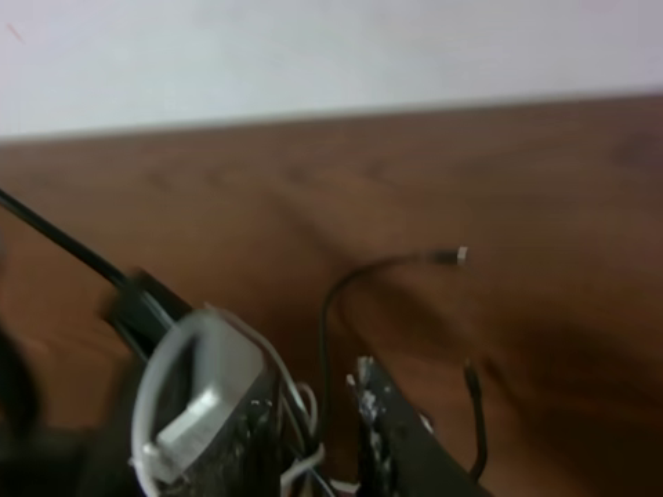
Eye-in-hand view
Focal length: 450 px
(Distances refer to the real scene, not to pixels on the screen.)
Measured point to point, the spot at (x=131, y=42) and the spot at (x=399, y=322) are 46.4 cm apart.
The distance from the spot at (x=316, y=349) to the spot at (x=183, y=430) is 25.2 cm.
Taking depth into account, the spot at (x=441, y=43) and the spot at (x=662, y=164) are 23.9 cm apart.
In the comparison between the spot at (x=183, y=430) and the spot at (x=316, y=349), the closer to the camera is the spot at (x=183, y=430).
